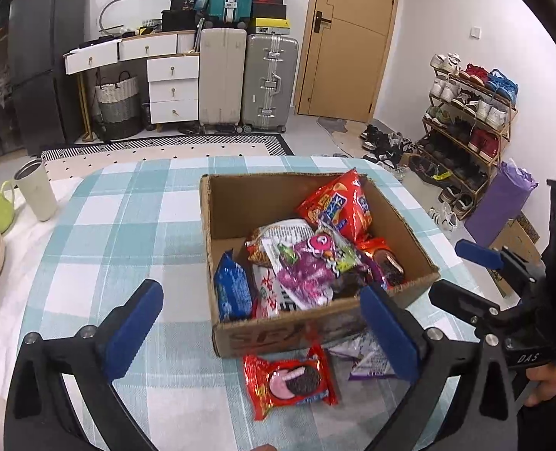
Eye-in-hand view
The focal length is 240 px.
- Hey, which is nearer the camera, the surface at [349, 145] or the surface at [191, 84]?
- the surface at [191, 84]
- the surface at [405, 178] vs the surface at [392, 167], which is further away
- the surface at [392, 167]
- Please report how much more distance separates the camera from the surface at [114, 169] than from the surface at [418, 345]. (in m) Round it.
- around 0.4 m
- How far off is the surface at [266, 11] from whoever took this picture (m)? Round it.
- around 1.4 m
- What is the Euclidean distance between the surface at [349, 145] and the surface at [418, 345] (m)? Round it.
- around 2.5 m
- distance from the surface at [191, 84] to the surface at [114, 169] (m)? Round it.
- around 1.5 m
